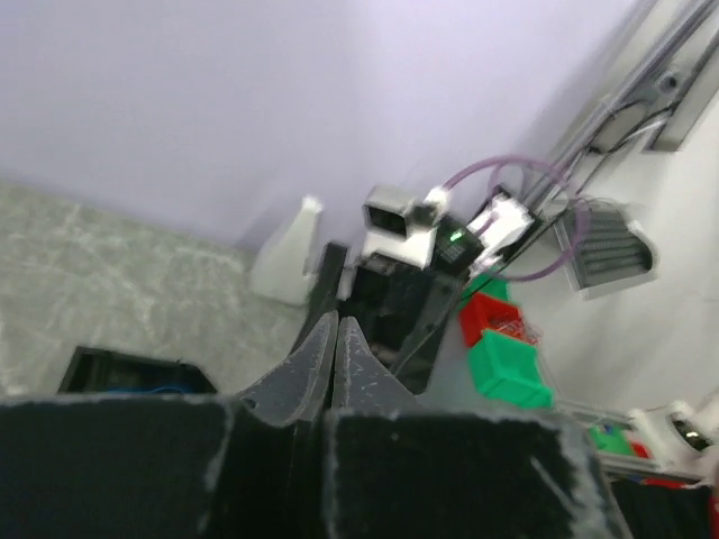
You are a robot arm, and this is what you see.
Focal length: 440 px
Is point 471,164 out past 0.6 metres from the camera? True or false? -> true
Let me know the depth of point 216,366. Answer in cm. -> It's about 65.3 centimetres away.
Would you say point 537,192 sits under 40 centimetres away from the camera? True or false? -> false
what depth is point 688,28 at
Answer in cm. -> Maybe 66.9 centimetres.
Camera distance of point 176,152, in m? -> I'd estimate 0.778 metres.
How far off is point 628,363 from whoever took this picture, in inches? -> It's roughly 45.2 inches from the lens.
